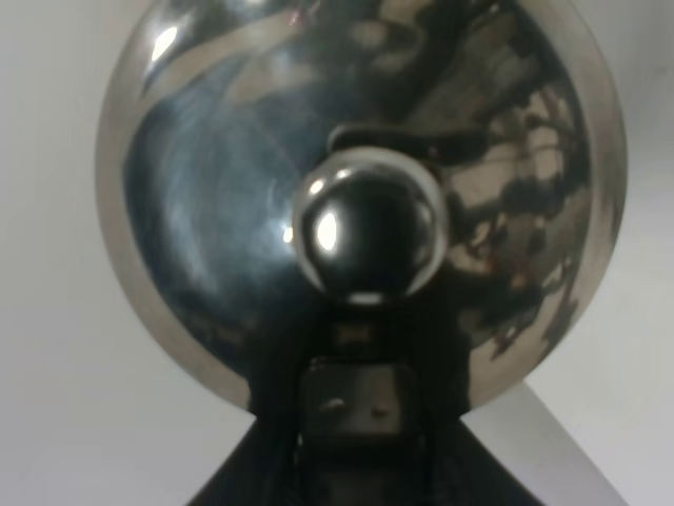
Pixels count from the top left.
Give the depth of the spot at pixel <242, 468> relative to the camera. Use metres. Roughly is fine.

0.09 meters

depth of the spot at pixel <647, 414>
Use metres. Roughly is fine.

0.30 meters

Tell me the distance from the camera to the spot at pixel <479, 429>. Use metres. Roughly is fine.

0.34 meters

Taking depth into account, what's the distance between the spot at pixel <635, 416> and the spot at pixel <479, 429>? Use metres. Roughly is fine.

0.07 meters

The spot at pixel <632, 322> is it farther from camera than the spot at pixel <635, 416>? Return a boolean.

false

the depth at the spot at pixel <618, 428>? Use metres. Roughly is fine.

0.33 meters

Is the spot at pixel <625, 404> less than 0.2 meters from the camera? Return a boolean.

false

